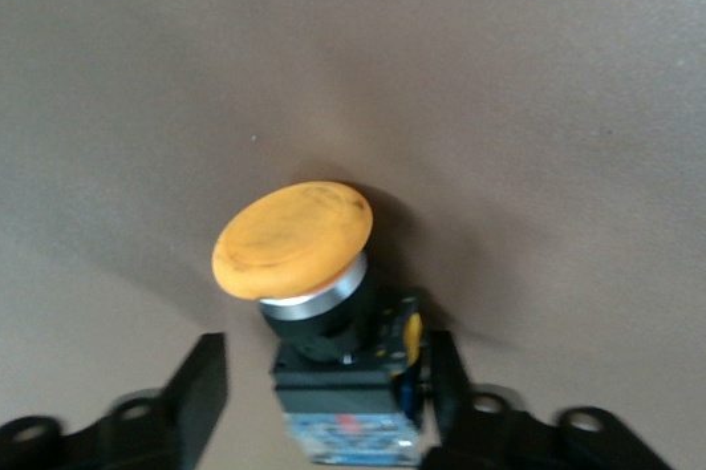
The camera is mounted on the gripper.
Q: How wide is the yellow-capped button near [285, 247], so I know how far to open the claw?
Options: 0.5 inches | 1.5 inches | 0.9 inches | 0.3 inches
A: 1.5 inches
Q: What depth does the camera see the yellow-capped button near [285, 247] at?
Options: 2.1 inches | 4.6 inches
A: 4.6 inches
